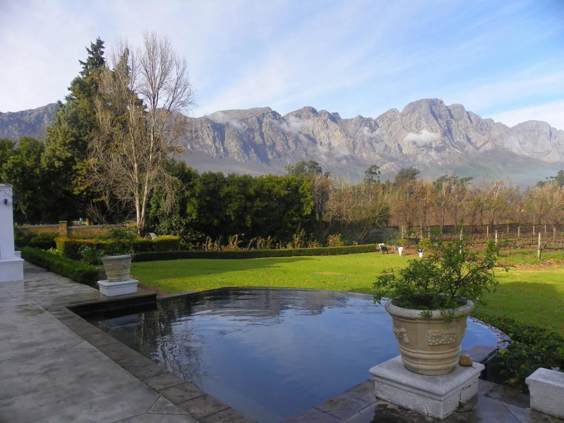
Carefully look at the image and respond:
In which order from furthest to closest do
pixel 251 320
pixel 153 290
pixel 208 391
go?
1. pixel 153 290
2. pixel 251 320
3. pixel 208 391

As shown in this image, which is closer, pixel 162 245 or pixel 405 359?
pixel 405 359

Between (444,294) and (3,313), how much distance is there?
7239 mm

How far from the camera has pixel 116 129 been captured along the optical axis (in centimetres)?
2334

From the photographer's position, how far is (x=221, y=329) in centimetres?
621

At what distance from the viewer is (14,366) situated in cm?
406

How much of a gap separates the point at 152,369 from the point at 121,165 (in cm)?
2040

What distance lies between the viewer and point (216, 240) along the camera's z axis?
23078 millimetres

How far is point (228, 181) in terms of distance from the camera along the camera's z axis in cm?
2369

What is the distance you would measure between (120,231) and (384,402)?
23.8ft

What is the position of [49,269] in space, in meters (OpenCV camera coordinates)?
(-7.99, 2.00, 13.02)

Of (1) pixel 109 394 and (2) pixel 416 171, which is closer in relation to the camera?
(1) pixel 109 394

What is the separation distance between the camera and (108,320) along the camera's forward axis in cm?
699

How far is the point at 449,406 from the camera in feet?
9.45

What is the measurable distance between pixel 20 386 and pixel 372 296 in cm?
708

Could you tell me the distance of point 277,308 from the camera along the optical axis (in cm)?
774

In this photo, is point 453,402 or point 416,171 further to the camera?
point 416,171

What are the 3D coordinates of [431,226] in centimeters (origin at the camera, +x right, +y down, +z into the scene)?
(1130, 110, 2858)

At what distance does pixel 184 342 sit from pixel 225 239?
1822 centimetres

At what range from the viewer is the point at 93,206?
2636 cm

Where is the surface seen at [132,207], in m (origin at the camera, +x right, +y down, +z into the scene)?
(-10.16, -0.30, 25.77)

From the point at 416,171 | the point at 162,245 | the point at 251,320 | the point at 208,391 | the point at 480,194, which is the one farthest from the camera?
the point at 416,171

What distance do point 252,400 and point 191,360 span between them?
53.0 inches
